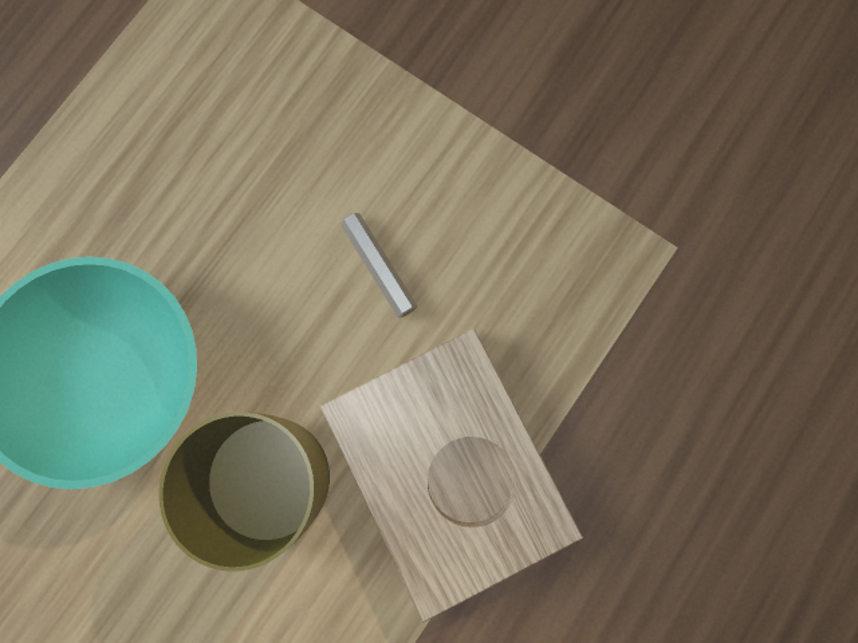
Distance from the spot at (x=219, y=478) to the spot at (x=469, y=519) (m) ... 0.098 m
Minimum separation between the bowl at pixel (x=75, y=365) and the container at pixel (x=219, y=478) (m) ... 0.009 m
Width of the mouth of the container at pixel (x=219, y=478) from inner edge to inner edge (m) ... 0.048 m
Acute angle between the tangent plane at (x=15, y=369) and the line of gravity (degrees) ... 42 degrees
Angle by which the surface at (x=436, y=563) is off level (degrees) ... 0 degrees
